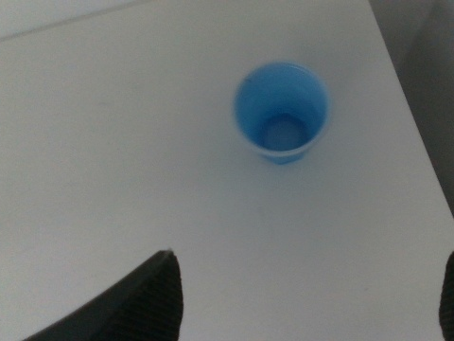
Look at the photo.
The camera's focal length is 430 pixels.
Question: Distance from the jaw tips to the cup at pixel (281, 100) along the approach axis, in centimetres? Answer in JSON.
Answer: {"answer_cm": 24.6}

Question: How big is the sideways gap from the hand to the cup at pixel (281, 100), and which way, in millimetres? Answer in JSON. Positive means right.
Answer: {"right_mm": -12}

